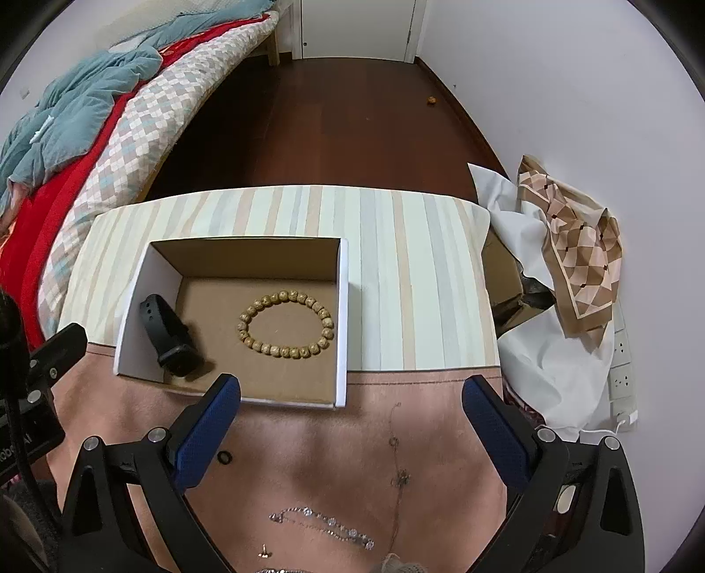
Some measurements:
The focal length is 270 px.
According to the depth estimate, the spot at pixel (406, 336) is 25 cm from the camera.
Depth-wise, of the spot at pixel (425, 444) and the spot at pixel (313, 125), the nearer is the spot at pixel (425, 444).
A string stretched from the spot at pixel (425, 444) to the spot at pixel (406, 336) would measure 10 cm.
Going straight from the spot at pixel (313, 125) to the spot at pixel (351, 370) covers 119 cm.
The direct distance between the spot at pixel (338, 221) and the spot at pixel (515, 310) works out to 53 cm.
